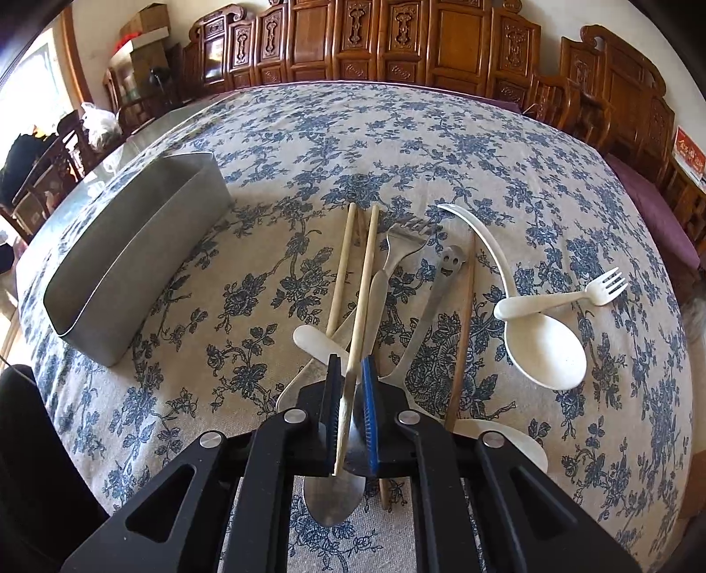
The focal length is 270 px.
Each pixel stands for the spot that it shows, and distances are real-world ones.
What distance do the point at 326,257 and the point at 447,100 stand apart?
0.48 m

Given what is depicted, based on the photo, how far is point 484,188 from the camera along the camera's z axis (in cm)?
23.5

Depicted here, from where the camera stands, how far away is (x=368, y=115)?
0.35 metres

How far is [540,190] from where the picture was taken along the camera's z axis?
0.24m

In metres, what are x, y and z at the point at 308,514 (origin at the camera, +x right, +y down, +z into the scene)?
(-0.021, 0.108, 0.102)

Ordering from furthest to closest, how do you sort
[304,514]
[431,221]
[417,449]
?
[431,221] > [304,514] > [417,449]

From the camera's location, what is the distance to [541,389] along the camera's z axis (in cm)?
12.8

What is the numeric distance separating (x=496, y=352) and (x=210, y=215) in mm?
250

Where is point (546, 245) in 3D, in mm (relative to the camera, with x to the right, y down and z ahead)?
(170, -45, 190)

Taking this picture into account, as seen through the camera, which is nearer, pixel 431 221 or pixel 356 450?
pixel 356 450

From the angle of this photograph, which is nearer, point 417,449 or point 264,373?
point 417,449

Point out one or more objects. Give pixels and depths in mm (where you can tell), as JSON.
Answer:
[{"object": "white fork", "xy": [587, 295]}, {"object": "white spoon", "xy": [535, 339], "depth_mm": 141}, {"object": "metal spoon", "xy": [333, 496], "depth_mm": 102}]

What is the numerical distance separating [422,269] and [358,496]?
14.5 cm

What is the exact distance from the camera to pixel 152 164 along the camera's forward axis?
219 millimetres

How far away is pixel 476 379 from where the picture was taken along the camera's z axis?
0.14m

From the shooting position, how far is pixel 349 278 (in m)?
0.18

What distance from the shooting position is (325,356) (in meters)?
0.14

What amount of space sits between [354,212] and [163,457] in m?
0.23
